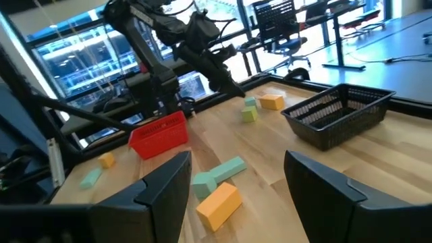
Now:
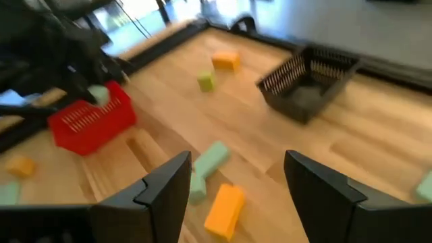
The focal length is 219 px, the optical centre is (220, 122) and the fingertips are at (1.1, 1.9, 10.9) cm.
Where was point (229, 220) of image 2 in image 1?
[216, 206]
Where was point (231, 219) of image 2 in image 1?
[218, 207]
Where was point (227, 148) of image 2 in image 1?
[244, 162]
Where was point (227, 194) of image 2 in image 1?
[224, 189]
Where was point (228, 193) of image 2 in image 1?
[225, 188]
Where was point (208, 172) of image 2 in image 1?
[220, 176]
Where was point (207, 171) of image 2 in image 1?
[220, 175]
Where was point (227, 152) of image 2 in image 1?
[242, 164]
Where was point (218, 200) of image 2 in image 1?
[214, 193]
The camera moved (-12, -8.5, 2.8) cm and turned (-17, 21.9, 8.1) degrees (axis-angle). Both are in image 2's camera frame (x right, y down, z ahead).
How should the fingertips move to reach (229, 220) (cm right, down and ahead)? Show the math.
Match in image 1: (216, 206)
Lens distortion: small
Without the rotation = (216, 206) rotated by (17, -21.9, -8.1) degrees = (138, 146)
Parallax in x = 138 - 229 = -91 px
Pixels from centre = 138 - 220 = -82 px
Depth = (focal length · move right - pixels from centre · move ahead) / parallax = (219 · (-12) - (-82) · 2.8) / (-91) = (-2628 - (-229.6)) / (-91) = -2398.4 / (-91) = 26.4 cm
Right of the camera = (x - centre x) · depth / focal length = (229 - 220) · 26.4 / 219 = 1.1 cm
Down from the camera = (y - centre y) · depth / focal length = (220 - 122) · 26.4 / 219 = 11.8 cm
Offset = (right, down, depth) - fingertips = (1.1, 11.8, 26.4) - (1.1, 1.9, 10.9) = (0.0, 9.9, 15.5) cm
Between the fingers? no
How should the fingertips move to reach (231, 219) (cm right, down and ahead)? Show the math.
Match in image 1: (218, 207)
Lens distortion: small
Without the rotation = (218, 207) rotated by (17, -21.9, -8.1) degrees = (140, 146)
Parallax in x = 140 - 231 = -91 px
Pixels from centre = 140 - 220 = -80 px
Depth = (focal length · move right - pixels from centre · move ahead) / parallax = (219 · (-12) - (-80) · 2.8) / (-91) = (-2628 - (-224)) / (-91) = -2404 / (-91) = 26.4 cm
Right of the camera ≈ 1.3 cm
Down from the camera ≈ 11.9 cm
Offset = (right, down, depth) - fingertips = (1.3, 11.9, 26.4) - (1.1, 1.9, 10.9) = (0.2, 10.0, 15.5) cm
Between the fingers? no
